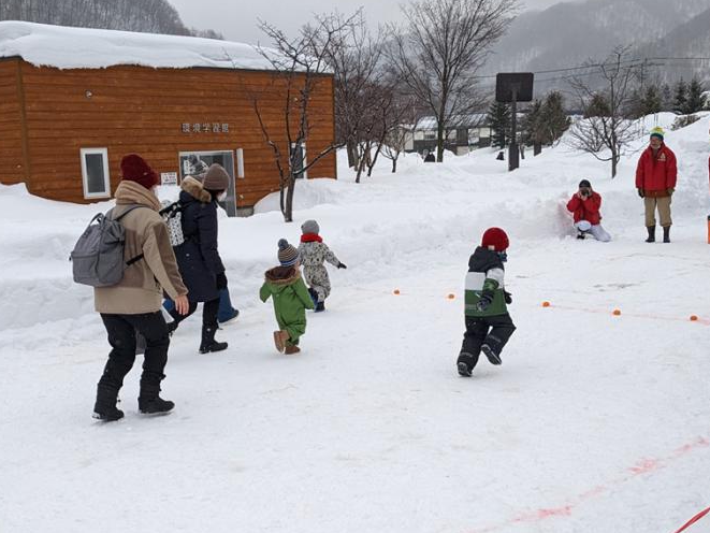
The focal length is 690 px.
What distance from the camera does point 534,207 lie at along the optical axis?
13.8 metres

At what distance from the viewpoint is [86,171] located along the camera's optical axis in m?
16.6

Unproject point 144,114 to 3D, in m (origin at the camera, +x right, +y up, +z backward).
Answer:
(-5.28, 3.81, -17.43)

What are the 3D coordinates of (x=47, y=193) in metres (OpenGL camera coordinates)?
(-7.04, 1.66, -15.95)

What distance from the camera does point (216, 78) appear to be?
18.7 metres

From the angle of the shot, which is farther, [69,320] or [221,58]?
[221,58]

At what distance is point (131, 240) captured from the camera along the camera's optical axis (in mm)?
4796

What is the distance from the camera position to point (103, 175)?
17.0 meters

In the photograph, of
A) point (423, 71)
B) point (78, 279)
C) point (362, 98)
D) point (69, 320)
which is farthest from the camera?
point (423, 71)

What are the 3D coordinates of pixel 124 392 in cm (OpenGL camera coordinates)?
(-189, -103, -569)

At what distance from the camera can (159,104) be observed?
17678 millimetres

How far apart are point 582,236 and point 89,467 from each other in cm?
1102

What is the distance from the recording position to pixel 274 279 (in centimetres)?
684

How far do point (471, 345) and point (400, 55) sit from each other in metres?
31.5

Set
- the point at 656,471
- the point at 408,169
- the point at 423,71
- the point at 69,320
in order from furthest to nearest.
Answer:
1. the point at 423,71
2. the point at 408,169
3. the point at 69,320
4. the point at 656,471

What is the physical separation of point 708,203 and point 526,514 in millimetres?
15856

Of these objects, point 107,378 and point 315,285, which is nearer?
point 107,378

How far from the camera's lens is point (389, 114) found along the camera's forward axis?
93.5 ft

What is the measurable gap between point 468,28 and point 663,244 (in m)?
23.0

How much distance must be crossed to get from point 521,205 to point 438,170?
29.6 feet

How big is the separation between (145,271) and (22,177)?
41.5ft

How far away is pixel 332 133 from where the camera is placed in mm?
22333

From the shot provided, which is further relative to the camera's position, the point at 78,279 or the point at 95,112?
the point at 95,112
